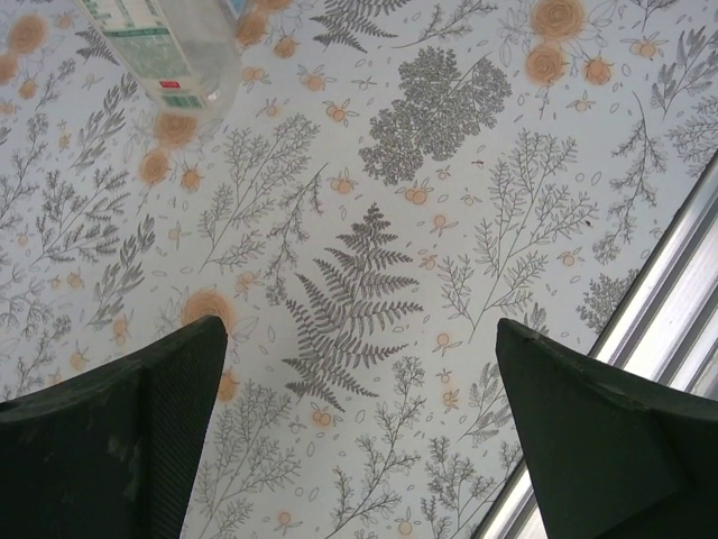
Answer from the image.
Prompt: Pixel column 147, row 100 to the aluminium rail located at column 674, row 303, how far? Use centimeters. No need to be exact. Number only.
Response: 45

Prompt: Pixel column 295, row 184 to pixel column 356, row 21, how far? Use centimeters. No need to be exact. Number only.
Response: 15

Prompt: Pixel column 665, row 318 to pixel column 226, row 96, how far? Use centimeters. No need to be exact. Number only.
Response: 38

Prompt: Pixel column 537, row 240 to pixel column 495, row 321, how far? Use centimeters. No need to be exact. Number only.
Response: 7

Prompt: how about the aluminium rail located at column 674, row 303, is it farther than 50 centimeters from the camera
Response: nope

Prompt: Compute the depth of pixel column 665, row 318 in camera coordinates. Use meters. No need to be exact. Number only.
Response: 0.30

